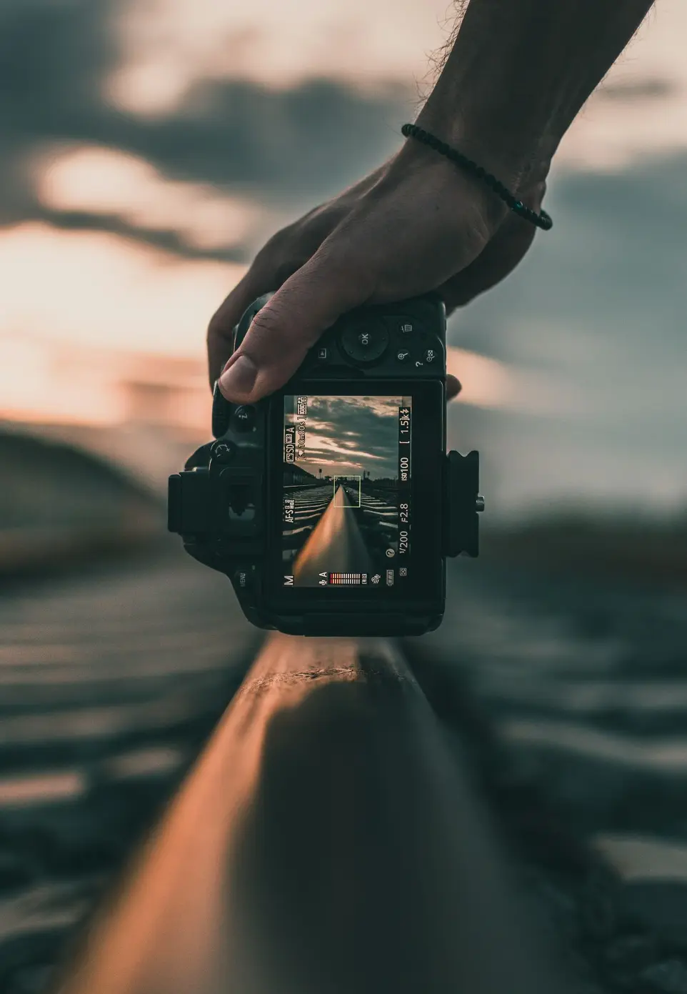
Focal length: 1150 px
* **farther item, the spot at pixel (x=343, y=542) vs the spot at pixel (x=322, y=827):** The spot at pixel (x=343, y=542).
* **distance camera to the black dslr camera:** 390 mm.
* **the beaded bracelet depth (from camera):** 413 mm.
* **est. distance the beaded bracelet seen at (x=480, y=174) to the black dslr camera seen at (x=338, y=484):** 124 mm.
